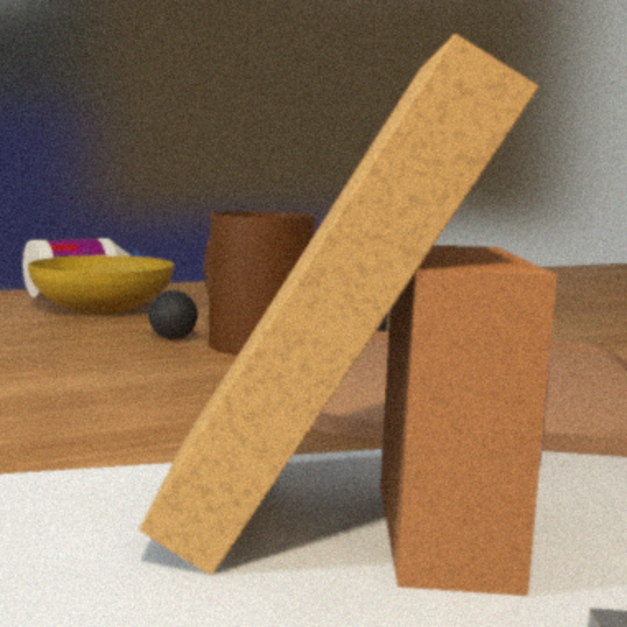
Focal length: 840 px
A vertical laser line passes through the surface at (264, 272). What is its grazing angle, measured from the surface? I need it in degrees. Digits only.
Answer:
0
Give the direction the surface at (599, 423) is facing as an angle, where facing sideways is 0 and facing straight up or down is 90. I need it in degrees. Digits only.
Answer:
90
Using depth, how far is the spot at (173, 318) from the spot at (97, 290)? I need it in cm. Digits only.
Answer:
12
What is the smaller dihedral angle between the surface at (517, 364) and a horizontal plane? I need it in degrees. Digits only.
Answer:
90
